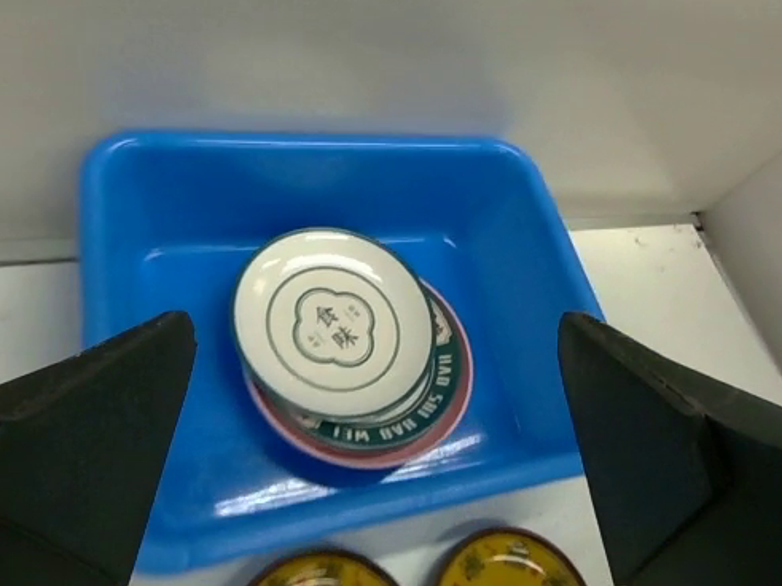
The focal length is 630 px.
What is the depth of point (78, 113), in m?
0.439
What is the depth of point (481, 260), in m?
0.638
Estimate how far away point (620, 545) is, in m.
0.110
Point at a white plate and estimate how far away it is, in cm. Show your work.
Pixel: (332, 312)
Edge pixels: (234, 322), (432, 322)
Size in pixels = 432 - 234 = 198 px
Physical size: about 17.5 cm
Depth = focal length * physical size / size in pixels = 630 * 17.5 / 198 = 55.7 cm
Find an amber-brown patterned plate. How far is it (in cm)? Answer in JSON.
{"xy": [505, 578], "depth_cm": 50.5}
